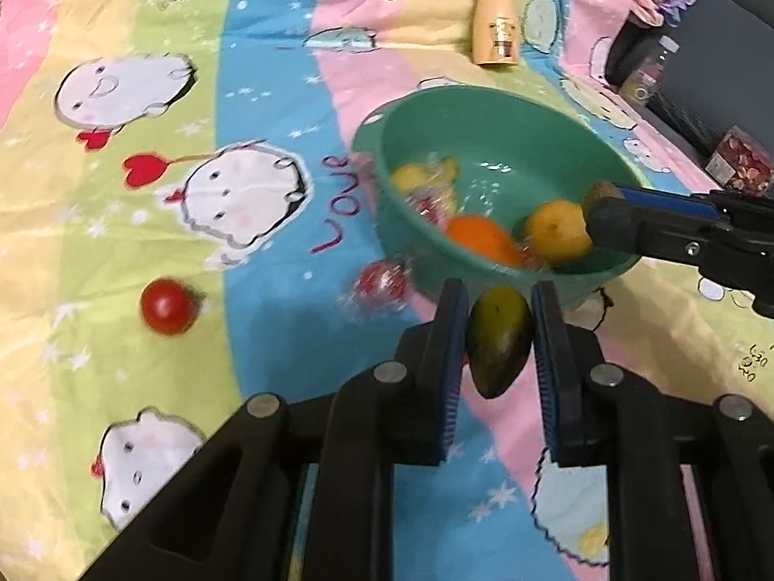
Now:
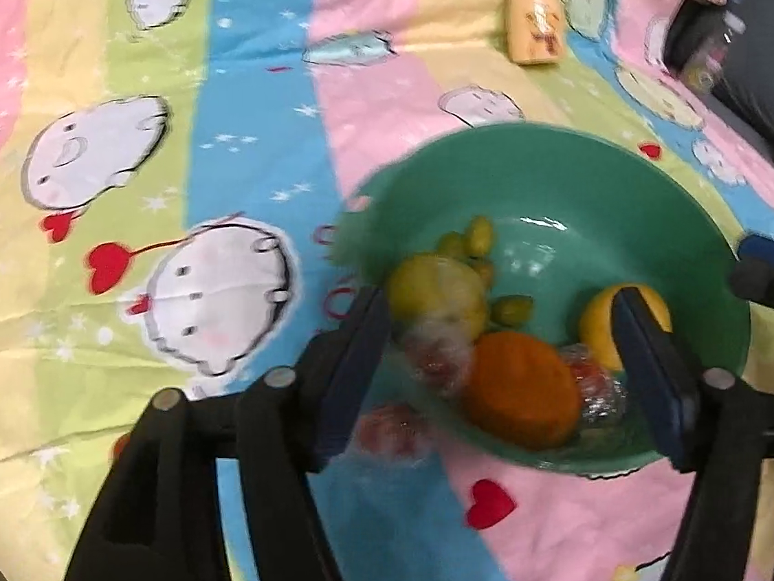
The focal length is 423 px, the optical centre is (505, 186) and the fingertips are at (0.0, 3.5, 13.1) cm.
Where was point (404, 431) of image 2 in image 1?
[395, 277]
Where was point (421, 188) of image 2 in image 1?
[406, 129]
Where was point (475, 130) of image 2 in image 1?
[452, 89]
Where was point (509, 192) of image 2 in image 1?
[472, 141]
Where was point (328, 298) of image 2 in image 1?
[334, 201]
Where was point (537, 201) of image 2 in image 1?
[493, 150]
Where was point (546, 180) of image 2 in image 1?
[500, 134]
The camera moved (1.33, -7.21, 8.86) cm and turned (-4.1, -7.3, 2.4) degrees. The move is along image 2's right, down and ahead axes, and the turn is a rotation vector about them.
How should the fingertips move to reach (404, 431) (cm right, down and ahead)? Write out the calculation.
Same point in image 1: (395, 277)
Lens distortion: too large to triangulate
Depth ≈ 16.0 cm
Right of the camera ≈ -4.4 cm
Down from the camera ≈ 10.8 cm
From the fingertips = (right, down, depth) - fingertips = (-4.4, 10.8, 16.0) - (0.0, 3.5, 13.1) = (-4.4, 7.3, 2.9) cm
Would closing now pinch that exact spot? no
